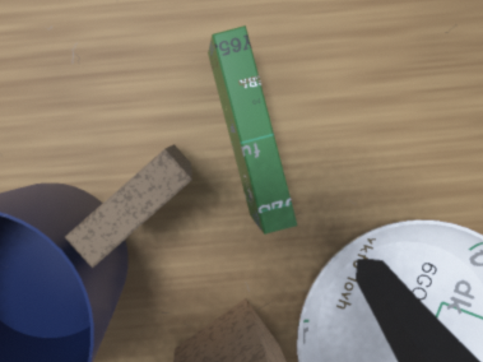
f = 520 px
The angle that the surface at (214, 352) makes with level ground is 90 deg.
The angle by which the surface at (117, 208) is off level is 0 deg.
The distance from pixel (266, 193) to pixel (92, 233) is 0.083 m.
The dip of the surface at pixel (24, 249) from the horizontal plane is 0 deg.
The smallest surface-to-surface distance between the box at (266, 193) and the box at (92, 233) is 0.023 m.
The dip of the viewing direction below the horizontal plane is 83 deg.
